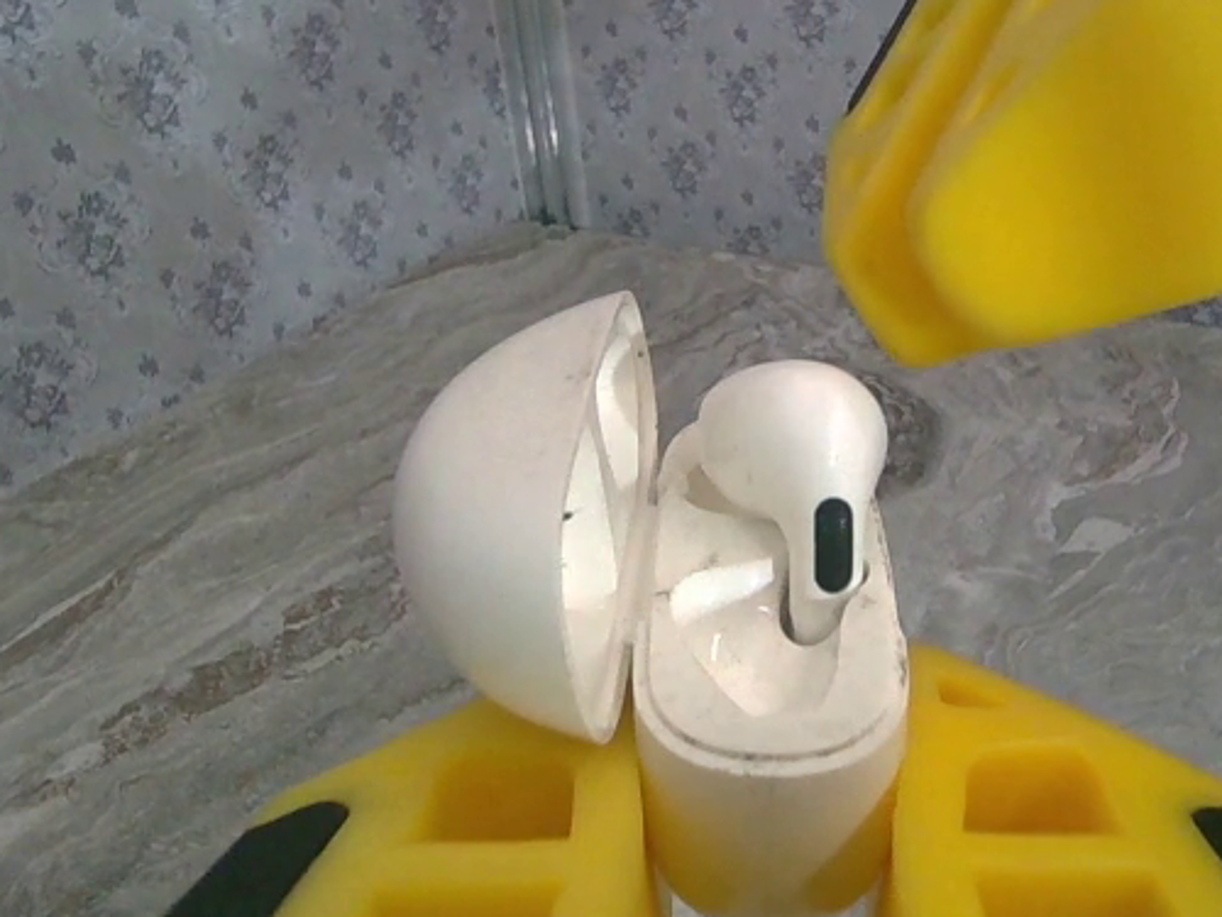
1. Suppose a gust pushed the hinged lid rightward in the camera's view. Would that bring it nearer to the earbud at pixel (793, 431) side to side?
yes
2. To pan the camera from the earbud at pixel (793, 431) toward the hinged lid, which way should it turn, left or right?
left
